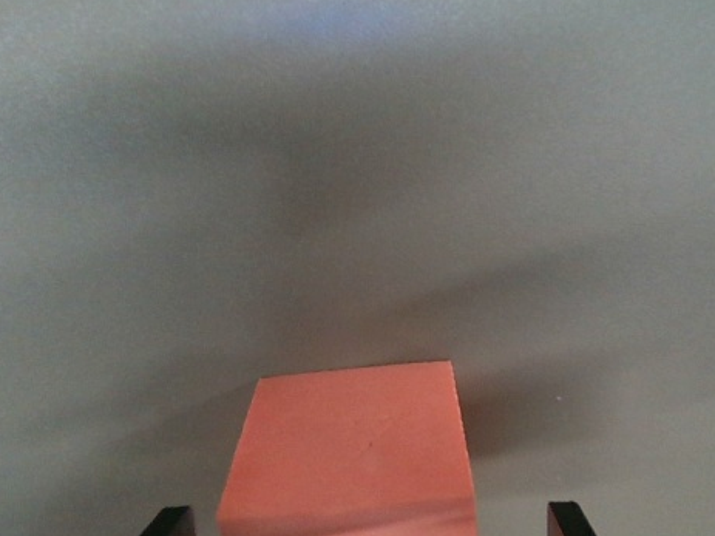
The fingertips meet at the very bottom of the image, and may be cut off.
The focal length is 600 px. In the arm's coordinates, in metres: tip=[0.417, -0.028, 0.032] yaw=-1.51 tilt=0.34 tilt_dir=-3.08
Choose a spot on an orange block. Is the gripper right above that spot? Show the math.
Orange block: pixel (355, 518)
Where the gripper would land: (373, 512)
Error right in the image ≈ -0.003 m
Error up in the image ≈ 0.015 m
Image right, in the arm's axes = (cos(yaw), sin(yaw)) = (cos(-1.51), sin(-1.51)) = (0.061, -0.998)
Image up, in the arm's axes = (-sin(yaw), cos(yaw)) = (0.998, 0.061)
Move = error right × image right + error up × image up = -0.003 × (0.061, -0.998) + 0.015 × (0.998, 0.061) = (0.015, 0.004) m
Goal = tip + move = (0.417, -0.028) + (0.015, 0.004) = (0.432, -0.024) m
Length of the move = √(0.015² + 0.004²) = 0.016 m
Lined up (within 0.02 m)? 0.016 < 0.02, so yes
